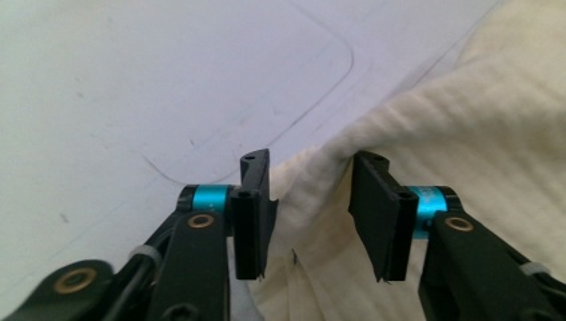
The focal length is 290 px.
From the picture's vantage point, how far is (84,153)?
5.80 inches

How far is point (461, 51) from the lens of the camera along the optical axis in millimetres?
205

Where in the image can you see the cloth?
(467, 134)

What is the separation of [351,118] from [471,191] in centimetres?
7.3

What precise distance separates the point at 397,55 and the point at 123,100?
0.18m

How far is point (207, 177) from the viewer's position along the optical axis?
0.15 m

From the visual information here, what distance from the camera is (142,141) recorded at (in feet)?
0.50

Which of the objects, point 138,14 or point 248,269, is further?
point 138,14

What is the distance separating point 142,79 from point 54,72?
52 mm

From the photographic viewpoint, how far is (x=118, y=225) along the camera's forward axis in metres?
0.13

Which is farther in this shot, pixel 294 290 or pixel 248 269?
pixel 294 290

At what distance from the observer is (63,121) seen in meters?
0.15

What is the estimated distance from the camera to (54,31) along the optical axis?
18.6cm

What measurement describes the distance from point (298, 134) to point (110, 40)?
5.42 inches

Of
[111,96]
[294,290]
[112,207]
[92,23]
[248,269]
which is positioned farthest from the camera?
[92,23]

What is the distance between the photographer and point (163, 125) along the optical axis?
159 millimetres

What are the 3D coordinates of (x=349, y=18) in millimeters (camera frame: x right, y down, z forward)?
(49, -106, 215)

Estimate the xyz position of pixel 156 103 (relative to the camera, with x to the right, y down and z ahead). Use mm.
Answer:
(-72, -33, 165)
